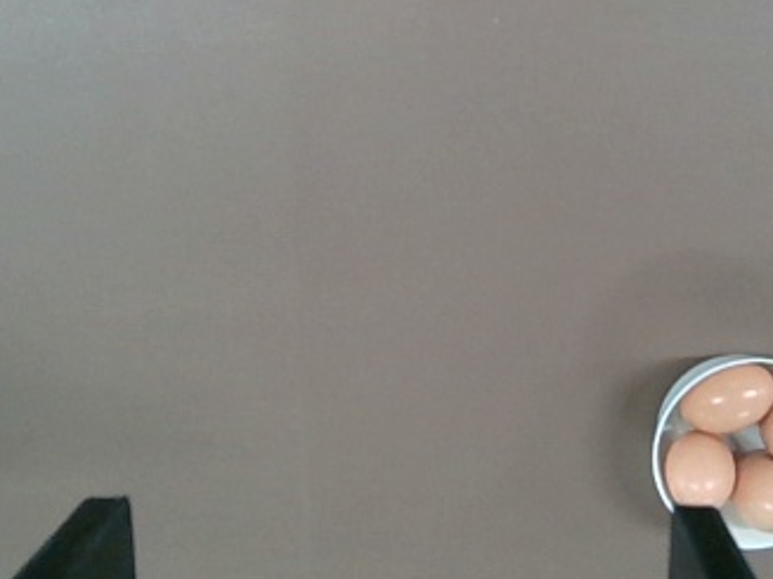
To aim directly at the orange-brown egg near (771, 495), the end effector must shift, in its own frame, down.
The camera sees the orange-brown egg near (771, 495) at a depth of 21.1 inches.
